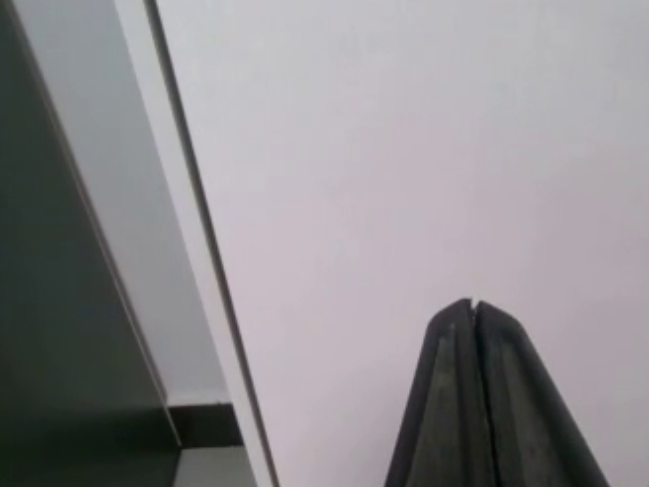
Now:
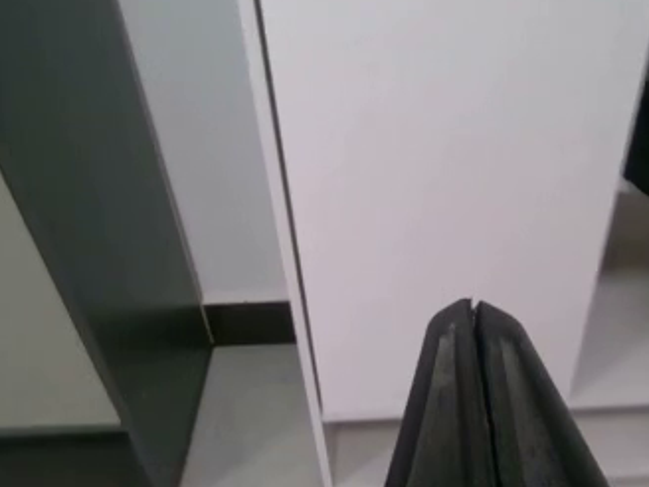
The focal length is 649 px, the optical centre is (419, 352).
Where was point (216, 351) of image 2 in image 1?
[185, 455]
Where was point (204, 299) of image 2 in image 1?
[168, 400]
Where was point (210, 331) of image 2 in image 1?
[177, 434]
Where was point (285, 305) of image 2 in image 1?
hidden
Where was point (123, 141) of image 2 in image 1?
[51, 245]
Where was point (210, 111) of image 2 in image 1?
[167, 195]
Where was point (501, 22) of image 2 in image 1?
[563, 160]
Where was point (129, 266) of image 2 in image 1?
[60, 403]
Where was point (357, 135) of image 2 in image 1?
[347, 303]
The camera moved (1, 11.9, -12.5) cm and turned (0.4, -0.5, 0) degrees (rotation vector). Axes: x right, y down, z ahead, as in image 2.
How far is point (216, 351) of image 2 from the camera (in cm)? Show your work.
In image 1: (185, 455)
Lens distortion: small
Corrected for the turn = (185, 455) rotated by (-0.4, 0.5, 0) degrees = (191, 459)
Shift in y = 459 - 351 = 108 px
Pixels from centre = 459 - 352 = 107 px
Depth = (focal length * move down - pixels from centre * move ahead) / shift = (649 * 11.9 - 107 * (-12.5)) / 108 = (7723.1 - (-1337.5)) / 108 = 9060.6 / 108 = 83.9 cm
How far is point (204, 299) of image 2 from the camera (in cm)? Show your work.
In image 1: (168, 400)
Lens distortion: small
Corrected for the turn = (168, 400) rotated by (-0.4, 0.5, 0) degrees = (174, 404)
Shift in y = 404 - 299 = 105 px
Pixels from centre = 404 - 352 = 52 px
Depth = (focal length * move down - pixels from centre * move ahead) / shift = (649 * 11.9 - 52 * (-12.5)) / 105 = (7723.1 - (-650)) / 105 = 8373.1 / 105 = 79.7 cm
